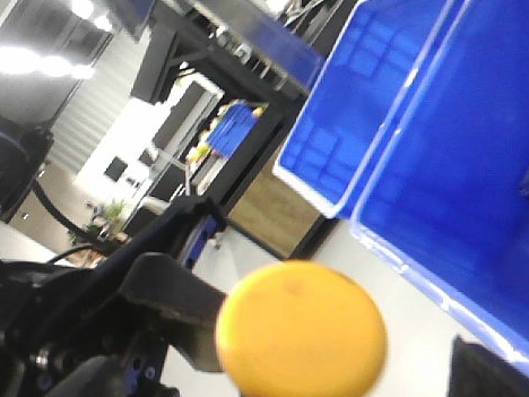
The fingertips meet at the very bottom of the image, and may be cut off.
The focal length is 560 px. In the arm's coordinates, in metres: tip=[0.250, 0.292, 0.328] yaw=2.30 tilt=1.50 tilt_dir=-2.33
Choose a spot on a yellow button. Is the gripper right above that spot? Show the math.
Yellow button: pixel (298, 330)
Going straight down, the gripper lands at: (289, 391)
Error right in the picture ≈ 0.008 m
Error up in the picture ≈ 0.010 m
Picture right, in the arm's axes = (cos(yaw), sin(yaw)) = (cos(2.30), sin(2.30)) = (-0.666, 0.746)
Picture up, in the arm's axes = (-sin(yaw), cos(yaw)) = (-0.746, -0.666)
Move = error right · picture right + error up · picture up = 0.008 · (-0.666, 0.746) + 0.010 · (-0.746, -0.666) = (-0.013, -0.001) m
Target = tip + move = (0.250, 0.292) + (-0.013, -0.001) = (0.237, 0.291) m
Length of the move = √((-0.013)² + (-0.001)²) = 0.013 m
Lined up (within 0.02 m)? 0.013 < 0.02, so yes
